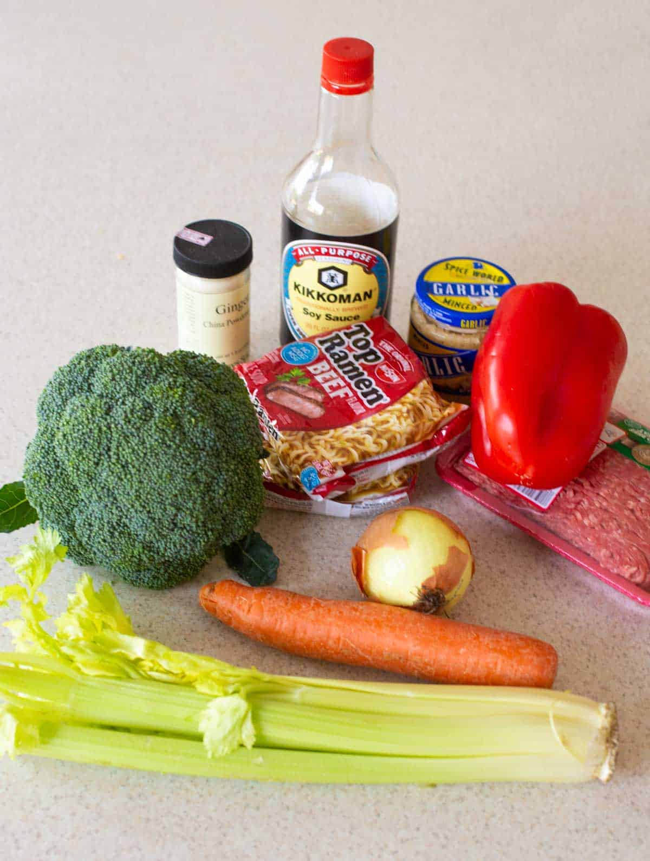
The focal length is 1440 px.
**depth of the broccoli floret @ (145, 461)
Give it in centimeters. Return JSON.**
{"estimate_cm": 71.9}

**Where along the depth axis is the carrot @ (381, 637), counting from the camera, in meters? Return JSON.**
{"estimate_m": 0.728}

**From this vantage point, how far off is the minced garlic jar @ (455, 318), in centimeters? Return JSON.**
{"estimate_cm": 82.2}

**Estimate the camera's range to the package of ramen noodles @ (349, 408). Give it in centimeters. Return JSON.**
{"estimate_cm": 80.3}

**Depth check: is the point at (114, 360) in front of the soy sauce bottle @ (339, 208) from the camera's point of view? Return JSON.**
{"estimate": true}

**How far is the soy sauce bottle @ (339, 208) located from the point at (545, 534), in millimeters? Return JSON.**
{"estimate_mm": 227}

